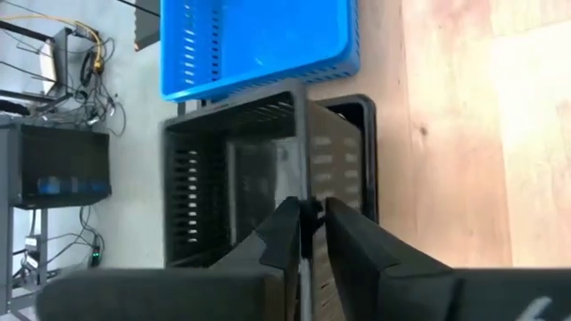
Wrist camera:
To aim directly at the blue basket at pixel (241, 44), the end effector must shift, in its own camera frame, up.
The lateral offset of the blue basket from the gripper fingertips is 5.2 cm left.
